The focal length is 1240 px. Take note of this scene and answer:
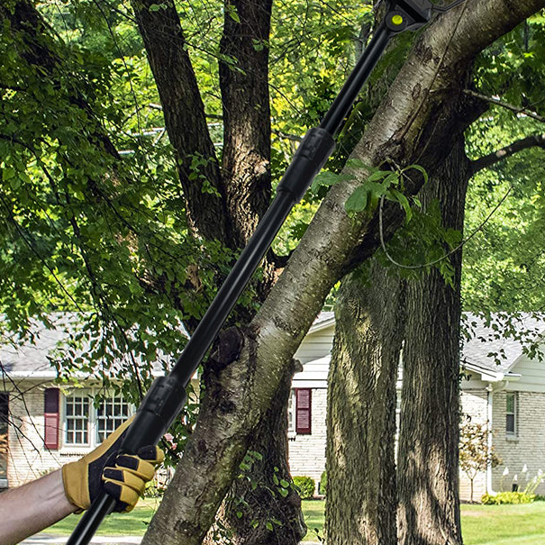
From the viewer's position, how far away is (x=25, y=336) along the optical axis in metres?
6.69

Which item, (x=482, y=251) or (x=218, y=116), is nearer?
(x=218, y=116)

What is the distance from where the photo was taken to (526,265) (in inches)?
930

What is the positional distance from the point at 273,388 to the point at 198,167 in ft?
13.9

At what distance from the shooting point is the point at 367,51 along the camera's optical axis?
312cm

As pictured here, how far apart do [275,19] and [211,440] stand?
13.7 metres

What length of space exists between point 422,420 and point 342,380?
11.3 ft

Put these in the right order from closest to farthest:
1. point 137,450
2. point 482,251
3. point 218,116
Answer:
point 137,450 → point 218,116 → point 482,251

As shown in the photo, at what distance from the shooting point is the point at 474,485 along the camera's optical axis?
33.0 m

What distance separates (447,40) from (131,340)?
2472 mm

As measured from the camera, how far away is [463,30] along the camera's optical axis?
4.17 m

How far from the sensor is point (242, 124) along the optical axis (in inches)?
336

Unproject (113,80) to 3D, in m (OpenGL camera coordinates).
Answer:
(-0.92, 1.11, -7.14)

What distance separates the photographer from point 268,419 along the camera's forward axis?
804cm

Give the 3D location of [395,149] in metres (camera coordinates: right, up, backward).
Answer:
(0.40, 0.40, -4.11)

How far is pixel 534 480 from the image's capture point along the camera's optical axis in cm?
3482

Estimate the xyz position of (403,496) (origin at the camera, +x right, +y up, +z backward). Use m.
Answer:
(1.52, -2.61, -14.36)

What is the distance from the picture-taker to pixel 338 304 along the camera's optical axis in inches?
458

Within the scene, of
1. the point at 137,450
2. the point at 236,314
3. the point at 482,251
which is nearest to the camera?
the point at 137,450

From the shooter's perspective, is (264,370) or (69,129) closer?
(264,370)

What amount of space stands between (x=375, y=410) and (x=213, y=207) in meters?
3.94

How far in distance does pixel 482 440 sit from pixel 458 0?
29.1 m
